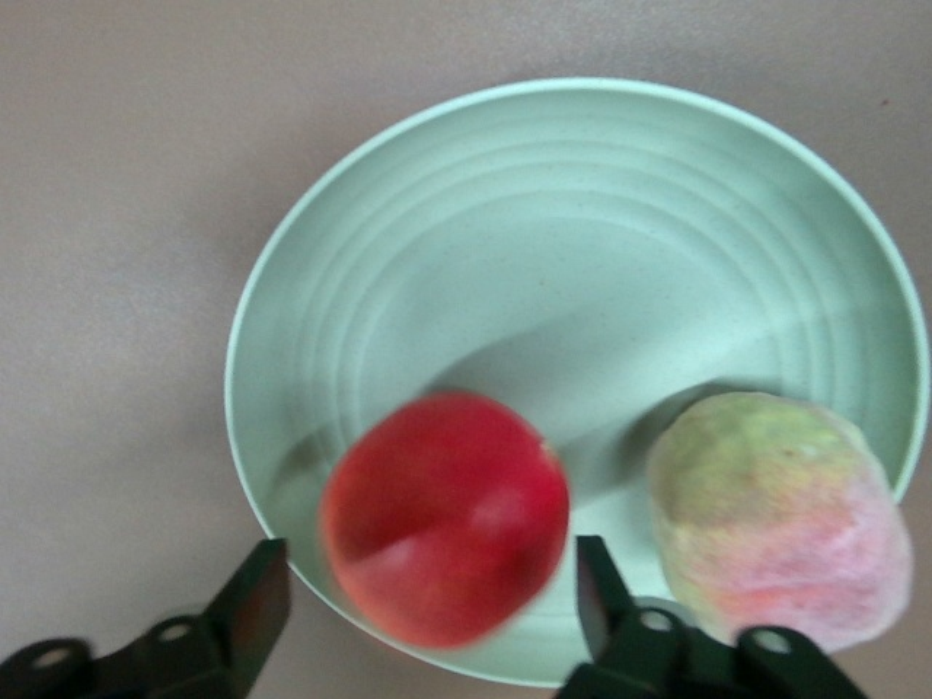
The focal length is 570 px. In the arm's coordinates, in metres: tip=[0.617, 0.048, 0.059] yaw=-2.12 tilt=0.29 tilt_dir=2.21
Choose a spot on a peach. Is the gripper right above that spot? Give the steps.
Peach: at (772, 516)
Spot straight below the gripper: (432, 556)
Error right in the image ≈ 0.092 m
Error up in the image ≈ 0.019 m
Image right, in the arm's axes = (cos(yaw), sin(yaw)) = (cos(-2.12), sin(-2.12)) = (-0.522, -0.853)
Image up, in the arm's axes = (-sin(yaw), cos(yaw)) = (0.853, -0.522)
Move = error right * image right + error up * image up = 0.092 * (-0.522, -0.853) + 0.019 * (0.853, -0.522) = (-0.032, -0.088) m
Goal = tip + move = (0.617, 0.048) + (-0.032, -0.088) = (0.585, -0.040) m
Length of the move = sqrt((-0.032)^2 + (-0.088)^2) = 0.094 m
Lined up (within 0.02 m)? 0.094 >= 0.02, so no
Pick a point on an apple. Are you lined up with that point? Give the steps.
Apple: at (444, 516)
Spot straight below the gripper: (432, 556)
Error right in the image ≈ 0.003 m
Error up in the image ≈ 0.014 m
Image right, in the arm's axes = (cos(yaw), sin(yaw)) = (cos(-2.12), sin(-2.12)) = (-0.522, -0.853)
Image up, in the arm's axes = (-sin(yaw), cos(yaw)) = (0.853, -0.522)
Move = error right * image right + error up * image up = 0.003 * (-0.522, -0.853) + 0.014 * (0.853, -0.522) = (0.010, -0.010) m
Goal = tip + move = (0.617, 0.048) + (0.010, -0.010) = (0.627, 0.038) m
Length of the move = sqrt(0.010^2 + (-0.010)^2) = 0.014 m
Lined up (within 0.02 m)? 0.014 < 0.02, so yes
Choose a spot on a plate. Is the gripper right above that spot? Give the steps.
Plate: at (583, 248)
Spot straight below the gripper: (432, 556)
Error right in the image ≈ 0.043 m
Error up in the image ≈ 0.078 m
Image right, in the arm's axes = (cos(yaw), sin(yaw)) = (cos(-2.12), sin(-2.12)) = (-0.522, -0.853)
Image up, in the arm's axes = (-sin(yaw), cos(yaw)) = (0.853, -0.522)
Move = error right * image right + error up * image up = 0.043 * (-0.522, -0.853) + 0.078 * (0.853, -0.522) = (0.044, -0.077) m
Goal = tip + move = (0.617, 0.048) + (0.044, -0.077) = (0.661, -0.029) m
Length of the move = sqrt(0.044^2 + (-0.077)^2) = 0.089 m
Lined up (within 0.02 m)? 0.089 >= 0.02, so no
